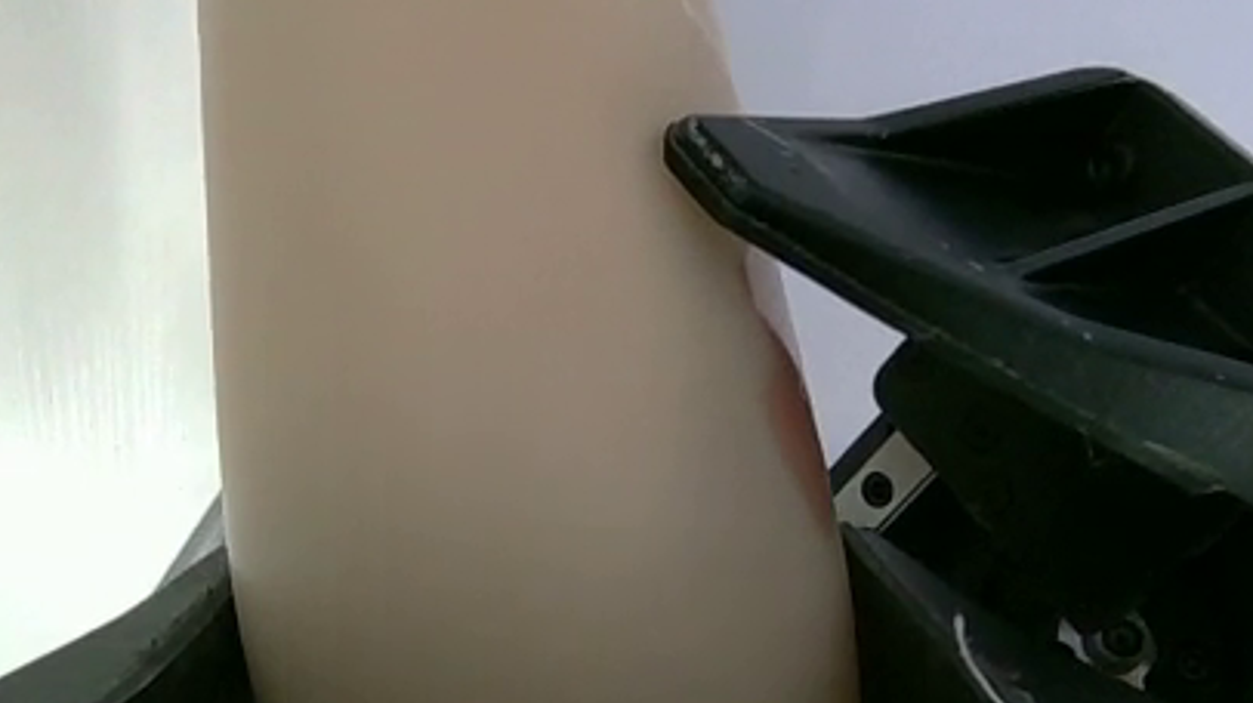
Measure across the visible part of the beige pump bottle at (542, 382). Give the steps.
Physical span ≈ 5.9 cm
Edge pixels: (216, 411), (794, 361)
Span in pixels = sqrt((794 - 216)^2 + (411 - 361)^2) = 580 px
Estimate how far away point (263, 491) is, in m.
0.111
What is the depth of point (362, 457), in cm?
10.7
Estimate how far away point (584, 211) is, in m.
0.118
